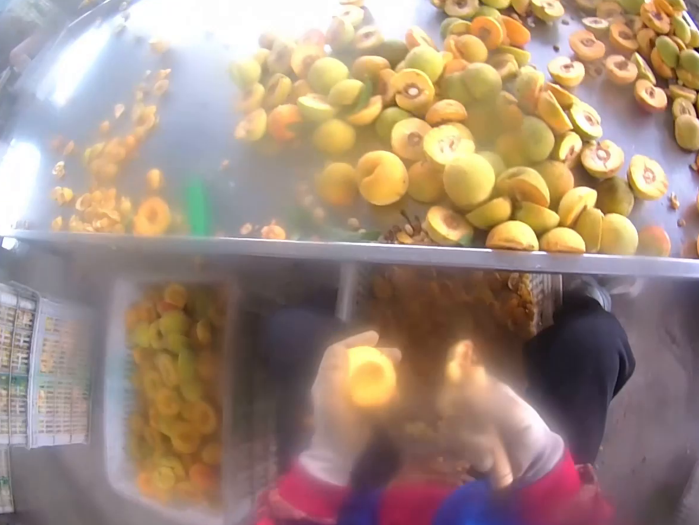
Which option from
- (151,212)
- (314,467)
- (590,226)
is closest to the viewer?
(314,467)

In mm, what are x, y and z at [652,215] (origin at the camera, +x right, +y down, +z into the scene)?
(427, -62, 378)

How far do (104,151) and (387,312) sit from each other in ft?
2.388

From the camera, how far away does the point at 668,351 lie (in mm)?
616

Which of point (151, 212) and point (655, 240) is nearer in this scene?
point (655, 240)

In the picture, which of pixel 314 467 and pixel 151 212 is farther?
pixel 151 212

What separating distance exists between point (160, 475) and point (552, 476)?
0.702 m

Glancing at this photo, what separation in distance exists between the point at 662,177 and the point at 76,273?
192.2 cm

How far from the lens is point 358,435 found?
1.116 feet

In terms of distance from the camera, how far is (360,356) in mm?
371

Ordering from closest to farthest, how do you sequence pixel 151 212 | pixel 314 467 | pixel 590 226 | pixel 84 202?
pixel 314 467 < pixel 590 226 < pixel 151 212 < pixel 84 202

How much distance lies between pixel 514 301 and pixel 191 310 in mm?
665

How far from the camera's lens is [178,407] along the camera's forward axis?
65.0 centimetres

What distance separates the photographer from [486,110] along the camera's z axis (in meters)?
0.446

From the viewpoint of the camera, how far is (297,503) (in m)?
0.302

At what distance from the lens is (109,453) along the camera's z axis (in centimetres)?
63.0

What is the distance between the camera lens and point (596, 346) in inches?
12.49

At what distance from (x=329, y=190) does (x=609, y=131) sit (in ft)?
1.458

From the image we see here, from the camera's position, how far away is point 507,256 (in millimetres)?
372

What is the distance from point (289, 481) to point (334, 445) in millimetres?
62

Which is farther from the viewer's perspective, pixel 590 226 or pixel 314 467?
pixel 590 226

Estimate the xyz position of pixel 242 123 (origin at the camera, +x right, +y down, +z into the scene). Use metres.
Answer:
(-0.172, -0.223, 0.538)

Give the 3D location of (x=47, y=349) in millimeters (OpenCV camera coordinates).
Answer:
(-939, 281, 821)
